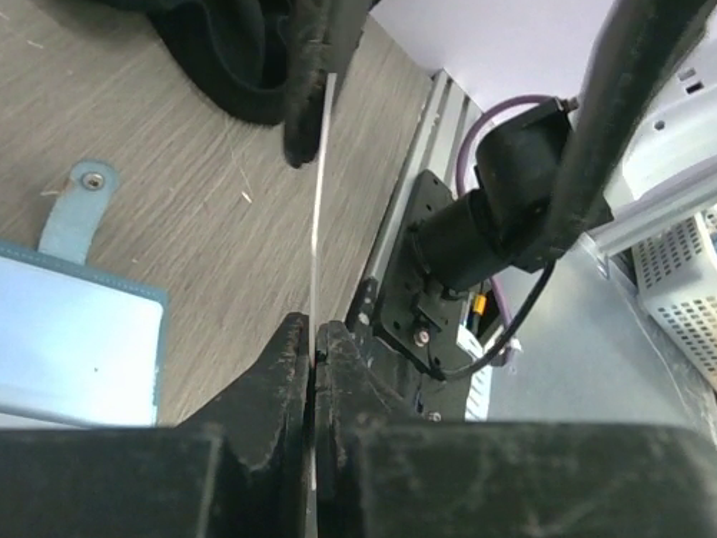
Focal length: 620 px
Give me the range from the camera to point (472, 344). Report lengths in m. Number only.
0.49

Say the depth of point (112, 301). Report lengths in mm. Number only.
271

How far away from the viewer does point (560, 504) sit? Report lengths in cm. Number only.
3

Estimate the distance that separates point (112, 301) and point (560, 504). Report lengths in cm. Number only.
27

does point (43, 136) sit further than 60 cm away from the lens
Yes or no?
no

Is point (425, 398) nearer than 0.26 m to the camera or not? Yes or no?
no

